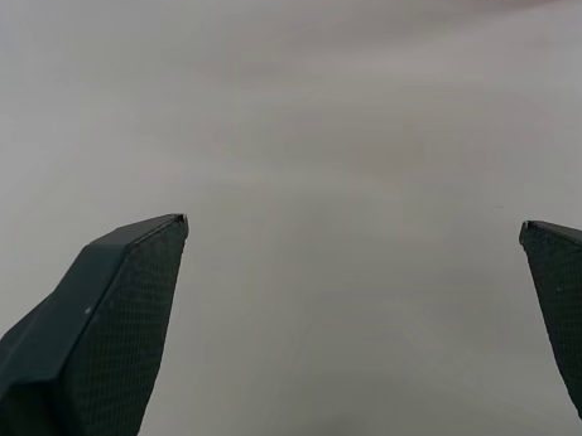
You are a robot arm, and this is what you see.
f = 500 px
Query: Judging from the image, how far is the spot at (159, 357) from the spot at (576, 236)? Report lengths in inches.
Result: 3.0 in
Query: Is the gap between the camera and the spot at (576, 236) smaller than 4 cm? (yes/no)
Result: no
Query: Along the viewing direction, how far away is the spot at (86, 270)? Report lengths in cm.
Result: 7.2 cm
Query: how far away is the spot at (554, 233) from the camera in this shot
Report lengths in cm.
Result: 8.8 cm
